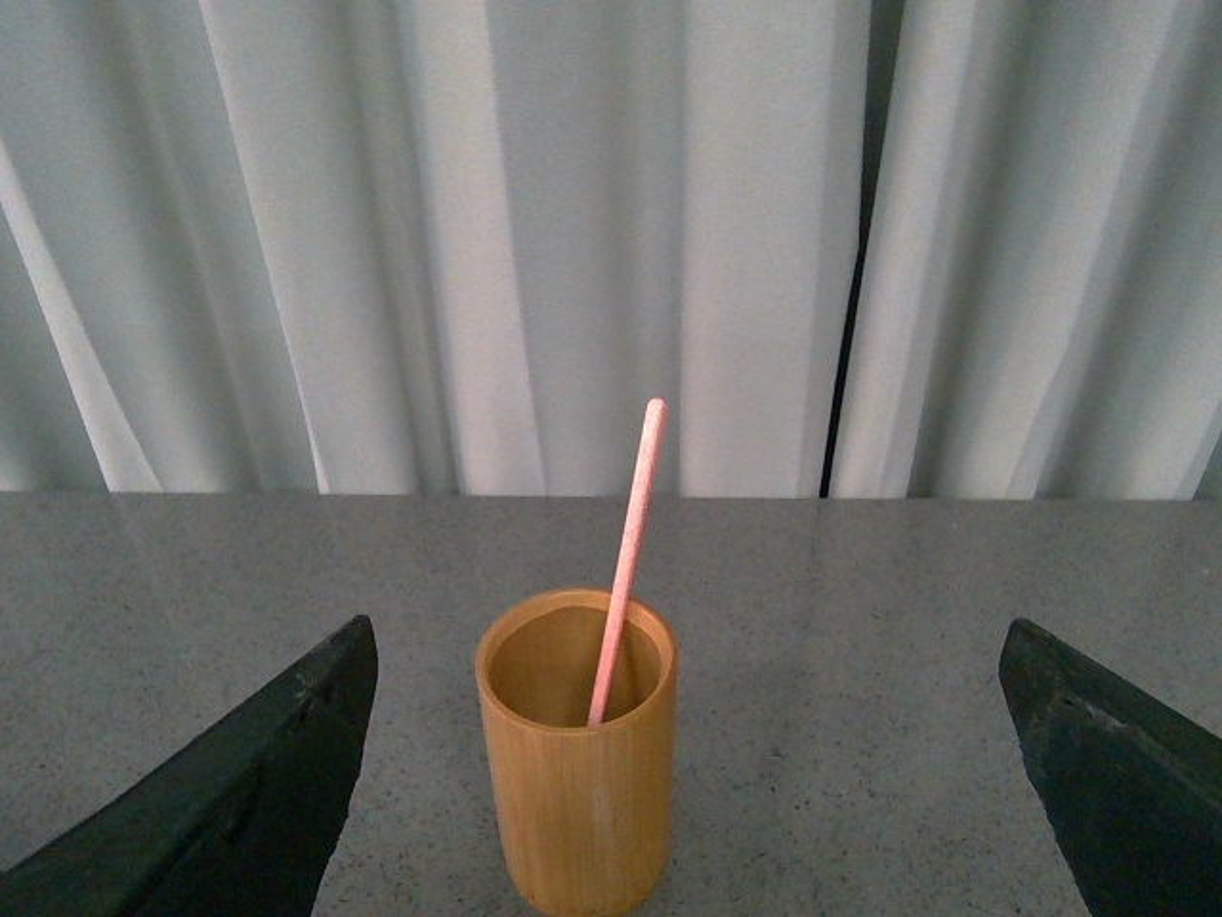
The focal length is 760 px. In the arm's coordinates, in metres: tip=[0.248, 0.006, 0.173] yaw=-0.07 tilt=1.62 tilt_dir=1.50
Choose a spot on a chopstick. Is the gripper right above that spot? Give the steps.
Chopstick: pixel (629, 554)
Spot straight below the gripper: below the image
Offset right in the image: about -0.005 m
Offset up in the image: about 0.193 m
Image right, in the arm's axes = (cos(yaw), sin(yaw)) = (cos(-0.07), sin(-0.07)) = (0.998, -0.070)
Image up, in the arm's axes = (-sin(yaw), cos(yaw)) = (0.070, 0.998)
Move = offset right * image right + offset up * image up = -0.005 * (0.998, -0.070) + 0.193 * (0.070, 0.998) = (0.009, 0.193) m
Target = tip + move = (0.248, 0.006) + (0.009, 0.193) = (0.257, 0.199) m
Length of the move = sqrt(0.009^2 + 0.193^2) = 0.193 m
Lined up (within 0.02 m)? 0.193 >= 0.02, so no
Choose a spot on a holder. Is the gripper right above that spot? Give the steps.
Holder: pixel (575, 751)
Spot straight below the gripper: below the image
Offset right in the image: about -0.026 m
Offset up in the image: about 0.120 m
Image right, in the arm's axes = (cos(yaw), sin(yaw)) = (cos(-0.07), sin(-0.07)) = (0.998, -0.070)
Image up, in the arm's axes = (-sin(yaw), cos(yaw)) = (0.070, 0.998)
Move = offset right * image right + offset up * image up = -0.026 * (0.998, -0.070) + 0.120 * (0.070, 0.998) = (-0.018, 0.122) m
Target = tip + move = (0.248, 0.006) + (-0.018, 0.122) = (0.230, 0.128) m
Length of the move = sqrt((-0.018)^2 + 0.122^2) = 0.123 m
Lined up (within 0.02 m)? 0.123 >= 0.02, so no
